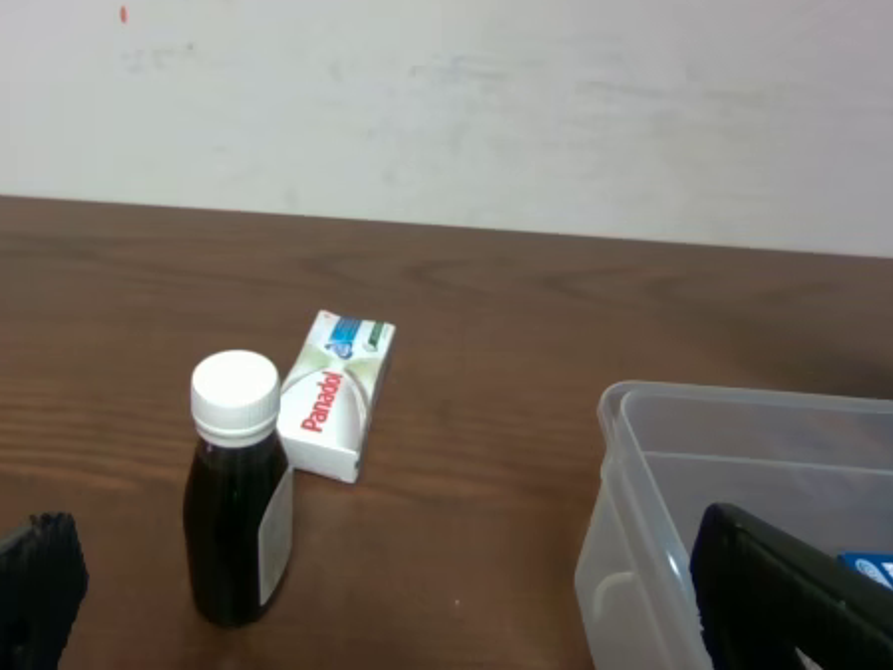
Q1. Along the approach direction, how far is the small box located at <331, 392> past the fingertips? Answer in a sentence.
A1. The small box located at <331, 392> lies ahead of the gripper tips, along the gripper axis, by 22.1 centimetres.

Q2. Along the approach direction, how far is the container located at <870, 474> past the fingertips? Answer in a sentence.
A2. The container located at <870, 474> lies ahead of the gripper tips, along the gripper axis, by 13.9 centimetres.

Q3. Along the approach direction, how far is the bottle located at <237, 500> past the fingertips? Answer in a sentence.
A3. The bottle located at <237, 500> lies ahead of the gripper tips, along the gripper axis, by 10.1 centimetres.

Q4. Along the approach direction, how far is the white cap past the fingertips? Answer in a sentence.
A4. The white cap lies ahead of the gripper tips, along the gripper axis, by 11.5 centimetres.

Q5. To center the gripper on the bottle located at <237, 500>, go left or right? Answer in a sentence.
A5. To line up with the bottle located at <237, 500>, the gripper must shift left.

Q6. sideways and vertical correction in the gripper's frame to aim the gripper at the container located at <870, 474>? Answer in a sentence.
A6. To center the container located at <870, 474> on the tool axis, the gripper moves 20.7 centimetres right and 10.4 centimetres down.

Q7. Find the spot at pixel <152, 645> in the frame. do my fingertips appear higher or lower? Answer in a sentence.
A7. The fingertips are higher in the frame.

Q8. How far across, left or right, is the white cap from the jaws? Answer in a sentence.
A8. Measured left/right from the fingertips, the white cap sits 4.6 centimetres left.

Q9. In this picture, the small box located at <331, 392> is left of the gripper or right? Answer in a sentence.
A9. To line up with the small box located at <331, 392>, the gripper must shift left.

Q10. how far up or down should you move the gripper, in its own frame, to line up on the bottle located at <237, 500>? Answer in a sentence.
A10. In the gripper's frame, the vertical correction needed to align with the bottle located at <237, 500> is 8.4 centimetres down.

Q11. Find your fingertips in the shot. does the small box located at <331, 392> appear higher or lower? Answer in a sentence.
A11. In the shot, the small box located at <331, 392> appears higher than the fingertips.

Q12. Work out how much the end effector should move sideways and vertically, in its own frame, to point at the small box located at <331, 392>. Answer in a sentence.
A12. The in-plane displacement from the gripper axis to the small box located at <331, 392> amounts to 2.2 centimetres left and 11.8 centimetres down.

